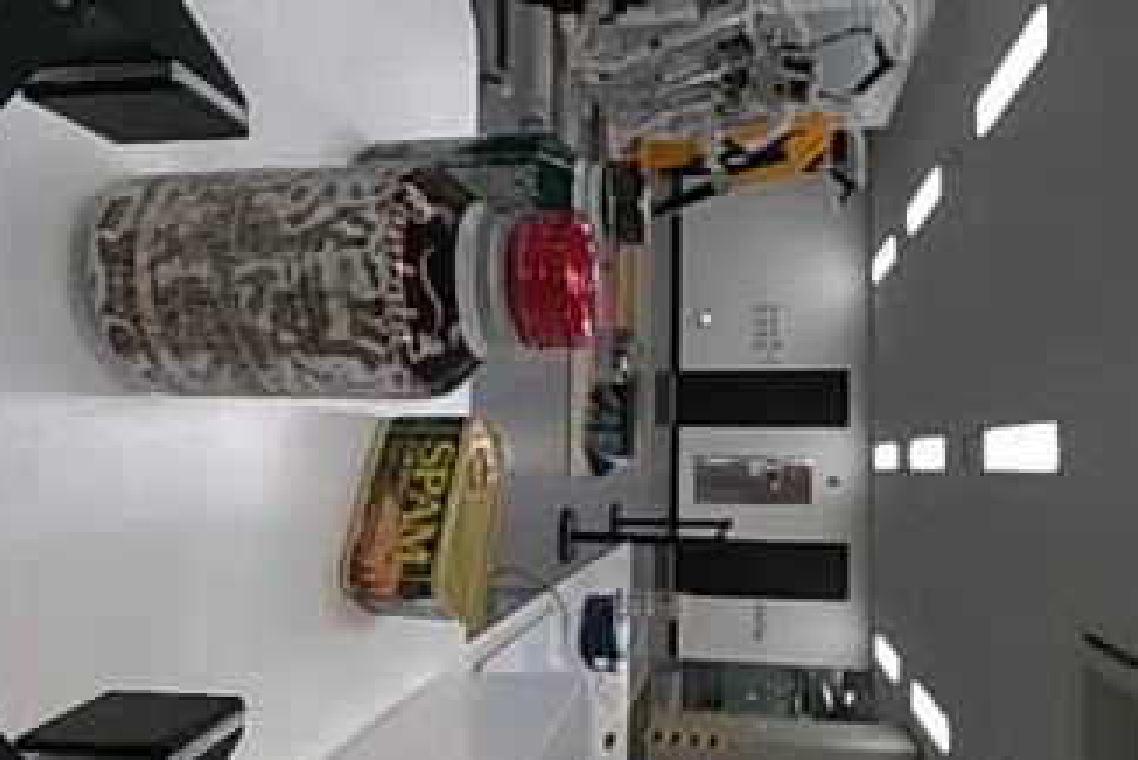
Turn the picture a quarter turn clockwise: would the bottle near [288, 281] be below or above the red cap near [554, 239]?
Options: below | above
above

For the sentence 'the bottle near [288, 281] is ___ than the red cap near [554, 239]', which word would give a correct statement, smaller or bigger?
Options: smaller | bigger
bigger

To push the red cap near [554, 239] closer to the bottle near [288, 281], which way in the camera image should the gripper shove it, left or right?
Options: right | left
left

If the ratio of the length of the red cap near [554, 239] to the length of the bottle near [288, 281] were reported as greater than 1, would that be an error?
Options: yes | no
yes

